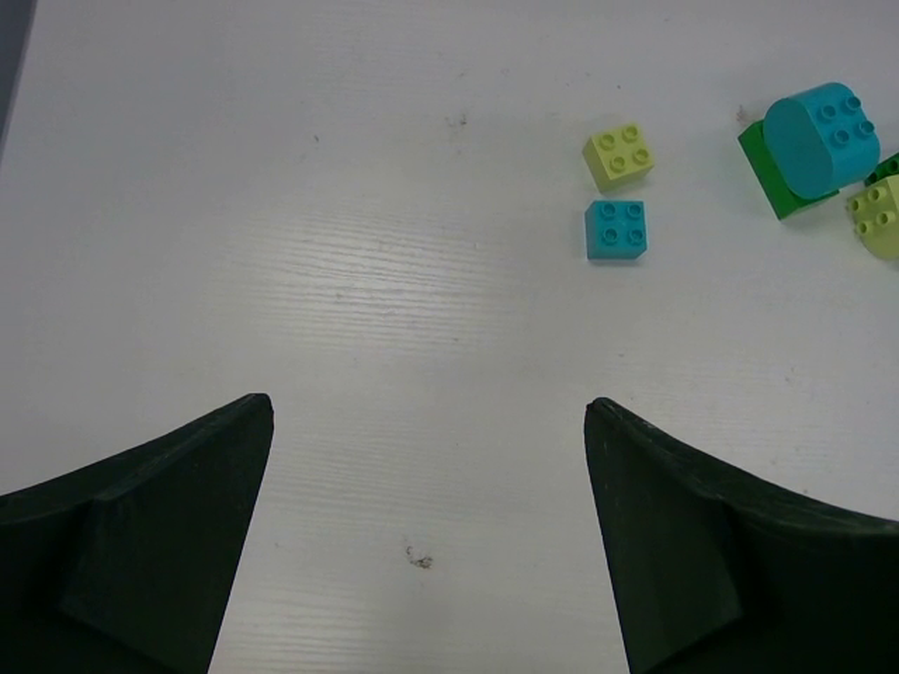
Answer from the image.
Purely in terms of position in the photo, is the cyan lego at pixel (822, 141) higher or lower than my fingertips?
higher
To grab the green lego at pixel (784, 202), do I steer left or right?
right
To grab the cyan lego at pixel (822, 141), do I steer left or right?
right
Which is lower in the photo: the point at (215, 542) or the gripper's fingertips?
the point at (215, 542)
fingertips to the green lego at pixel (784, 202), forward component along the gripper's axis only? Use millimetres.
208
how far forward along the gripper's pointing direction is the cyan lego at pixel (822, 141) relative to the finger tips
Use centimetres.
20.0
